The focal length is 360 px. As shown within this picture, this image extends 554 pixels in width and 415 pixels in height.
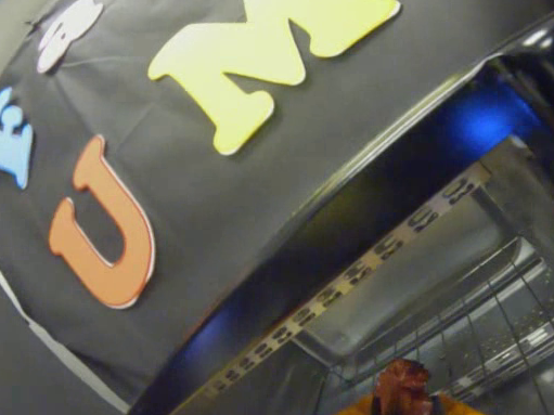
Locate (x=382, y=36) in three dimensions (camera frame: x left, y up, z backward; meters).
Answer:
(-0.118, 0.273, -0.415)

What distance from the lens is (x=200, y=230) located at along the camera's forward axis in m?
0.547

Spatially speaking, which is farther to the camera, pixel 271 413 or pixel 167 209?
pixel 167 209

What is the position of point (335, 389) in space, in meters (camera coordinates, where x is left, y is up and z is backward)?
(-0.046, -0.196, -0.290)

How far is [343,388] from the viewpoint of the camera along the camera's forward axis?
0.931 ft

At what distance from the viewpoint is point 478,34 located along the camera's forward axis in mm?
363

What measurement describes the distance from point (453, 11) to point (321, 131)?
0.895 feet

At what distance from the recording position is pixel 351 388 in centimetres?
27.4

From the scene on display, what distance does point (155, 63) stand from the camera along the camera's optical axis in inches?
21.76

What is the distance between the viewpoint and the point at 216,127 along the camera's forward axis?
20.52 inches

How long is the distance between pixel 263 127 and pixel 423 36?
0.260m

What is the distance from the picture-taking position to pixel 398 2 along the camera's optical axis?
1.310 feet

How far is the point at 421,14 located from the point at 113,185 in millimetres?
583

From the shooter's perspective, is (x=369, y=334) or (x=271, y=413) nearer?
(x=271, y=413)

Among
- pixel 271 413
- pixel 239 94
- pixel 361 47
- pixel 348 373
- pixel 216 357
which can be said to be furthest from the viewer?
pixel 239 94

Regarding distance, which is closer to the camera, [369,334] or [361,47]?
[369,334]

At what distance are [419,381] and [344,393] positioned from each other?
0.211 m

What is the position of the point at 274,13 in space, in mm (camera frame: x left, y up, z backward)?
(35, 341, -468)

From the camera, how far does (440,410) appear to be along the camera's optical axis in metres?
0.091

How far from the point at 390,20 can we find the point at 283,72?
170 mm

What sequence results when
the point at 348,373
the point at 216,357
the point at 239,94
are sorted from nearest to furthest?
the point at 216,357
the point at 348,373
the point at 239,94

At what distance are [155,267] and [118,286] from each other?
0.124 m

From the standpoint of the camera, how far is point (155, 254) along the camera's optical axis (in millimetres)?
587
